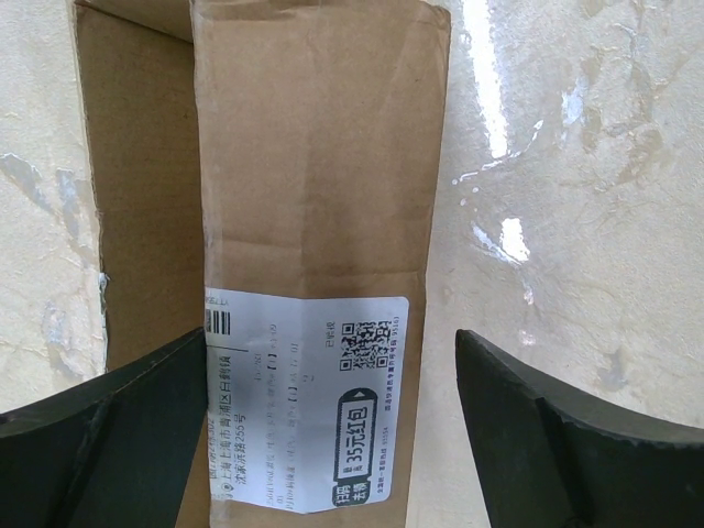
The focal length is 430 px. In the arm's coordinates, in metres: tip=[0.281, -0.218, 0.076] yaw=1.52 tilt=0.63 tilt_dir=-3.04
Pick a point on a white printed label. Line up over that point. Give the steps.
White printed label: pixel (304, 373)
Spot straight below the gripper: (335, 338)
Error right in the picture ≈ -0.007 m
Error up in the picture ≈ -0.003 m
Picture right, in the arm's axes = (cos(yaw), sin(yaw)) = (cos(1.52), sin(1.52)) = (0.051, 0.999)
Picture up, in the arm's axes = (-sin(yaw), cos(yaw)) = (-0.999, 0.051)
Move = error right × picture right + error up × picture up = -0.007 × (0.051, 0.999) + (-0.003) × (-0.999, 0.051) = (0.003, -0.007) m
Goal = tip + move = (0.281, -0.218) + (0.003, -0.007) = (0.284, -0.225) m
Distance to move = √(0.003² + (-0.007)²) = 0.008 m
Already lined up (within 0.02 m)? 0.008 < 0.02, so yes
